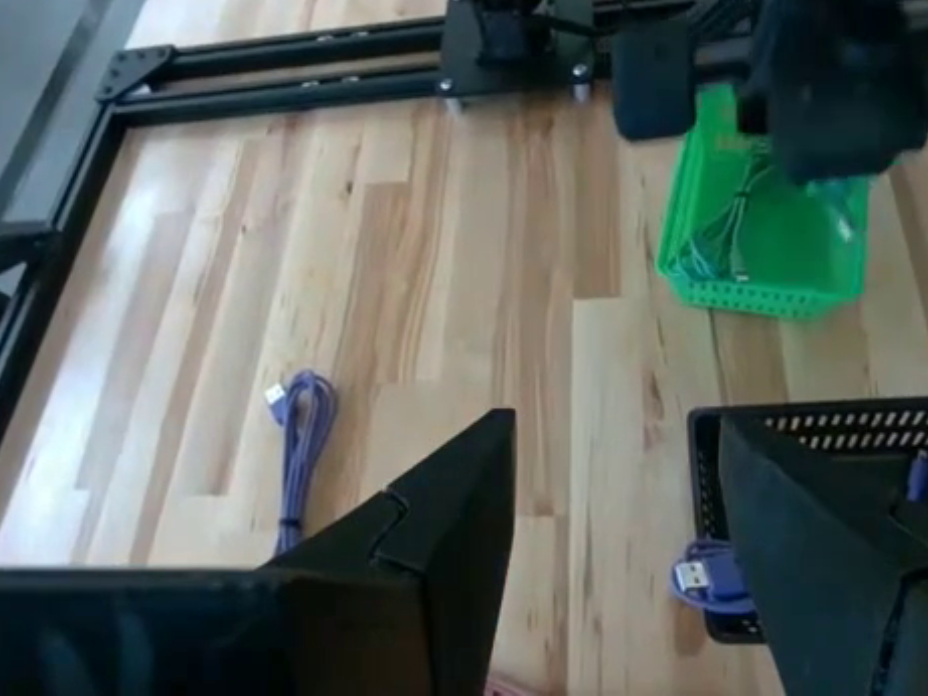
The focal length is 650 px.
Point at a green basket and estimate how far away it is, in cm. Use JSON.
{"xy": [806, 264], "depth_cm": 39.6}
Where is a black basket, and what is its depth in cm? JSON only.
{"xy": [872, 433], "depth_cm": 35.8}
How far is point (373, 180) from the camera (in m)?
0.53
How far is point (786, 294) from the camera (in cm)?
37.8
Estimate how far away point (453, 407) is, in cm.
42.9
